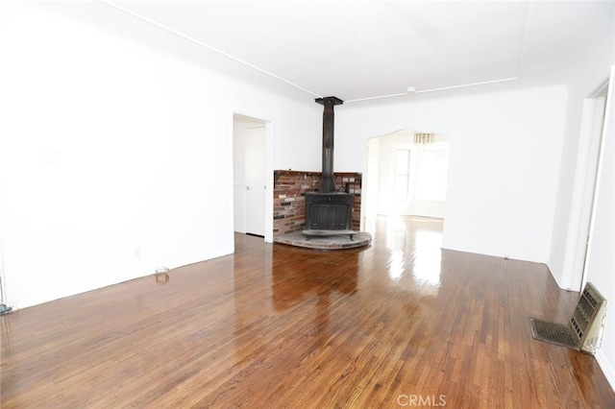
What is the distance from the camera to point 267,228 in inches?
215

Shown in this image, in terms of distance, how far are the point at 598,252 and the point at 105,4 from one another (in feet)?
14.7

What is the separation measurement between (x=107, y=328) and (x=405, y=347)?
230 centimetres

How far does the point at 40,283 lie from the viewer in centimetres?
276

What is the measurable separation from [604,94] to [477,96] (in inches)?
78.6

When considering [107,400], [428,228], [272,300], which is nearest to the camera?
[107,400]

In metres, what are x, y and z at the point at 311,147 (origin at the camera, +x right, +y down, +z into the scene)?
(0.09, -1.19, 6.25)

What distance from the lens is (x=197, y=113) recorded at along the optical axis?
13.0 feet

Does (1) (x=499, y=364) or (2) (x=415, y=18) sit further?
(2) (x=415, y=18)

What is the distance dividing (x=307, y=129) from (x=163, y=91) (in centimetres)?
306

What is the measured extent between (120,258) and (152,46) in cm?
236

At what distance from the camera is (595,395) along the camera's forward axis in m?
1.78

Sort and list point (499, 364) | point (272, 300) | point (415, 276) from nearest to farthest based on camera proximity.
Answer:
point (499, 364), point (272, 300), point (415, 276)

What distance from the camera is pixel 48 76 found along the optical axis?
2705mm

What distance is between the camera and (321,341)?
2250 millimetres

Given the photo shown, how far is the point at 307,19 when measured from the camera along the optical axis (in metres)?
2.63

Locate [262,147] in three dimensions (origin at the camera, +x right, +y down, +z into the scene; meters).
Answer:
(-0.83, -1.07, 5.61)

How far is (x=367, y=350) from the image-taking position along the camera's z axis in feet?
7.02

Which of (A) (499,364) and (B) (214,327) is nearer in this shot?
(A) (499,364)

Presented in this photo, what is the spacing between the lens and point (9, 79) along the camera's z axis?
2.49m

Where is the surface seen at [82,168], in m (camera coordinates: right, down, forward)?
(-2.22, -0.36, 2.96)

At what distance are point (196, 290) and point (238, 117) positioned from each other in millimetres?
2881

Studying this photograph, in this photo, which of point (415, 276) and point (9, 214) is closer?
point (9, 214)
